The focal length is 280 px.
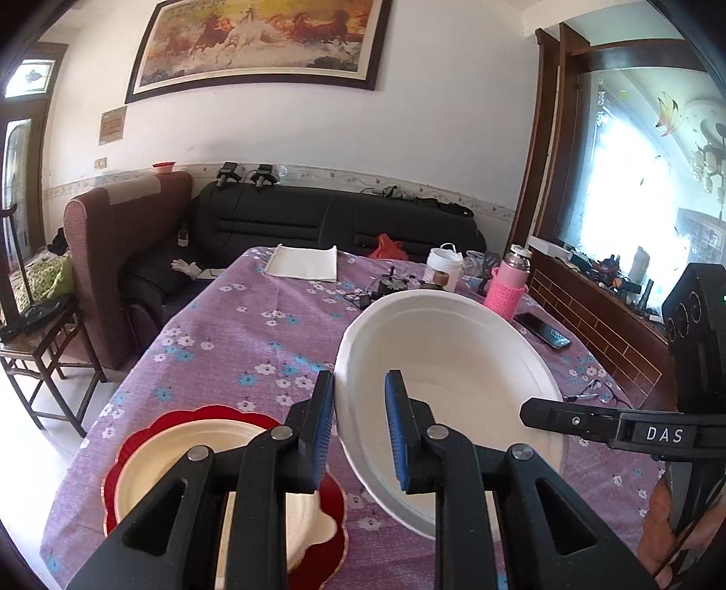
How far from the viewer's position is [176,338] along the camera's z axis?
1.149ft

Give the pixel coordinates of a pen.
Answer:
[595, 395]

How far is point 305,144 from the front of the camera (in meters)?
1.54

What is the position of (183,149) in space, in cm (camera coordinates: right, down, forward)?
(-123.4, -108.3, 141.3)

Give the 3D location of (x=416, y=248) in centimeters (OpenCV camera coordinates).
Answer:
(33.0, -34.0, 161.6)

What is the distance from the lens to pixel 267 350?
388 millimetres

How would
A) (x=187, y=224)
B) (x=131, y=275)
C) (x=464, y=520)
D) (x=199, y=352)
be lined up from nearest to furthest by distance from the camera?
(x=464, y=520)
(x=199, y=352)
(x=131, y=275)
(x=187, y=224)

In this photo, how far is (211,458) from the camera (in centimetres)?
6.4

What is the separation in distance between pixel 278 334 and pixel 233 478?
375 millimetres

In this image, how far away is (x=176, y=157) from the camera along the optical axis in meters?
1.43

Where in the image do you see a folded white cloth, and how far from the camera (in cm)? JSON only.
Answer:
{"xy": [304, 263], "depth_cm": 70.6}

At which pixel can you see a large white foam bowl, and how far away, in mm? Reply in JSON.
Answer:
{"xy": [453, 376], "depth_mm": 175}

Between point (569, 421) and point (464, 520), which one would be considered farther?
point (569, 421)

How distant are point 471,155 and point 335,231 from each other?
3.693ft

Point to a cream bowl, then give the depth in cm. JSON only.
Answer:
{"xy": [147, 469], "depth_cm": 13.7}

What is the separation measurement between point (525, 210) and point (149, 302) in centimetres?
225.8

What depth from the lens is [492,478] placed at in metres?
0.06

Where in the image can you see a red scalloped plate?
[135,443]

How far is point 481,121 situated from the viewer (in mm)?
1526

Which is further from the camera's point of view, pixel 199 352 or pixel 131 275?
pixel 131 275

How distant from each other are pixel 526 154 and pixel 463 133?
56.1 centimetres

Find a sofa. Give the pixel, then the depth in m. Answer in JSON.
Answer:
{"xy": [340, 223], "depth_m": 1.535}

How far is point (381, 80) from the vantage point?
4.488 ft
